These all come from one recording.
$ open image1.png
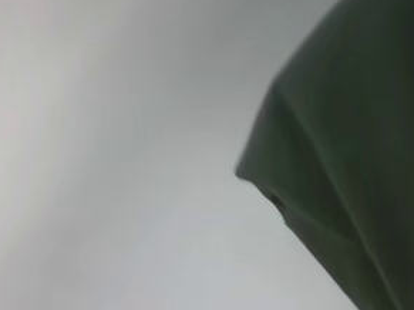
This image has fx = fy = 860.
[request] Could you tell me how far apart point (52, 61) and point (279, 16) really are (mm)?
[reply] 176 mm or so.
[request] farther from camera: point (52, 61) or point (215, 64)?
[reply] Point (52, 61) is farther.
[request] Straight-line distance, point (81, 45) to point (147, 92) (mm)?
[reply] It's about 78 mm.
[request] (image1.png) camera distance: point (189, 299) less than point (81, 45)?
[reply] yes
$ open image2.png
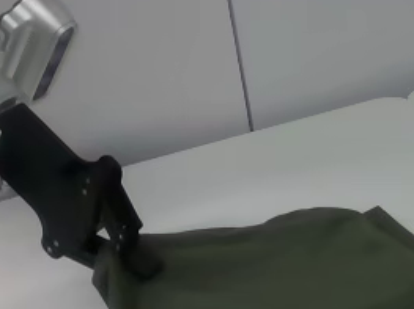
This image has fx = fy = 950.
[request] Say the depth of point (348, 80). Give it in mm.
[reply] Approximately 1010 mm.
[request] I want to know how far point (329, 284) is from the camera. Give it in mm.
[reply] 633 mm.
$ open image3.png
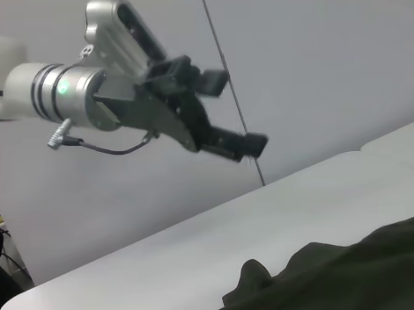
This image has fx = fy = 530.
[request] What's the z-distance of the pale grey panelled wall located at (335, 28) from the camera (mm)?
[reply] It's about 866 mm away.
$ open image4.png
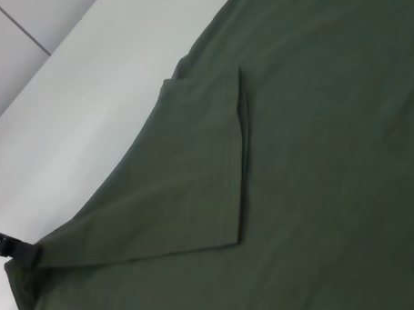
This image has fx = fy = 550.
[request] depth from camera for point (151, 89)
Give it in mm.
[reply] Maybe 614 mm.
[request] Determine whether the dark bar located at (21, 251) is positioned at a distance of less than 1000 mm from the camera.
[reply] yes
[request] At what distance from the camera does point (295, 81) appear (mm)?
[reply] It's 475 mm away.
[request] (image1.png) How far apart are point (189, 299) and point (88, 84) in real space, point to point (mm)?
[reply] 169 mm
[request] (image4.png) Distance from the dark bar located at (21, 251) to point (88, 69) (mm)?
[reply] The distance is about 311 mm.
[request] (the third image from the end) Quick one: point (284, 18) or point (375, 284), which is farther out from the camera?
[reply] My answer is point (284, 18).
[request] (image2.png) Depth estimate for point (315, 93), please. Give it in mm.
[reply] Looks like 1007 mm.
